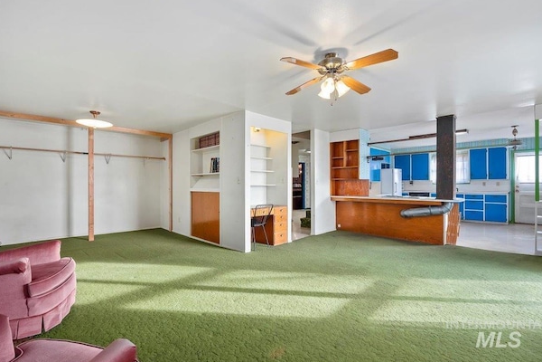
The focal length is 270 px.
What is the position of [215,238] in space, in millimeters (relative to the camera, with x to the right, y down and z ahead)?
(-1131, 1163, 5439)

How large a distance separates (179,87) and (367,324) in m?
3.53

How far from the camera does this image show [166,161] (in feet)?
23.6

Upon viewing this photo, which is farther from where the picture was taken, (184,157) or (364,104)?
(184,157)

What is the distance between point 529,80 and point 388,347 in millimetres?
3801

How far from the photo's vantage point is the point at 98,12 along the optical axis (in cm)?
203

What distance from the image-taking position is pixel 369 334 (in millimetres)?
2169

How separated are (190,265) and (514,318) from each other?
370 cm

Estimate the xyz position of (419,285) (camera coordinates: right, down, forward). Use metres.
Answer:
(1.76, 1.23, 3.20)

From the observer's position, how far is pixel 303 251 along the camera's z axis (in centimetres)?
481

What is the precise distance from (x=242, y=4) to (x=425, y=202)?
201 inches

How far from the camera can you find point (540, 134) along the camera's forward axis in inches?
299

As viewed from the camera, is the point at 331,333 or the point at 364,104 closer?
the point at 331,333

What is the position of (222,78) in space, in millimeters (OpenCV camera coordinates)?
(-608, -1286, 3365)

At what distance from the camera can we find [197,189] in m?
5.96

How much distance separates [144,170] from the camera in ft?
23.4

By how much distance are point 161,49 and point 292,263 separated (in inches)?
127

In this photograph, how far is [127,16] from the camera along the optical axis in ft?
6.86

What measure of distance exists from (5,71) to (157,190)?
4.57 m

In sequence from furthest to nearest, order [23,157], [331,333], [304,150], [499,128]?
[304,150], [499,128], [23,157], [331,333]

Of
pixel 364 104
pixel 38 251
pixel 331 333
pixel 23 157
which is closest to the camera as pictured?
pixel 331 333

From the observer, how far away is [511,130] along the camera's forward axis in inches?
279

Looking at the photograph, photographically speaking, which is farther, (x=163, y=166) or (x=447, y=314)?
(x=163, y=166)
